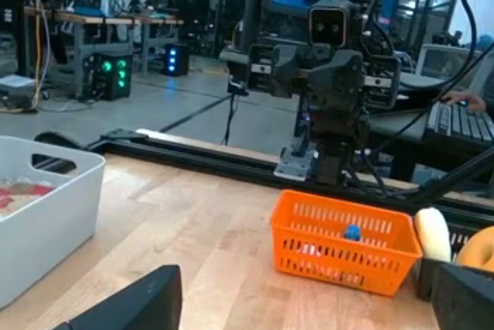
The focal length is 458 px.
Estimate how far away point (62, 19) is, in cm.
412.4
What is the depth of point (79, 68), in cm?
446.5
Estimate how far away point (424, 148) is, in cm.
92.1
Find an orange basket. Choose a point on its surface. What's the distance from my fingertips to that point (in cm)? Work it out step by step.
Where the fingertips would meet: at (306, 280), depth ≈ 11.0 cm
Orange basket: at (318, 270), depth ≈ 46.8 cm
Forward = object depth - fingertip depth = 46.8 - 11.0 = 35.8 cm
Right of the fingertips ≈ 4.6 cm
Down from the fingertips ≈ 5.2 cm
Straight-line distance = √(forward² + right² + down²) = √(35.8² + 4.6² + 5.2²) = 36.5 cm
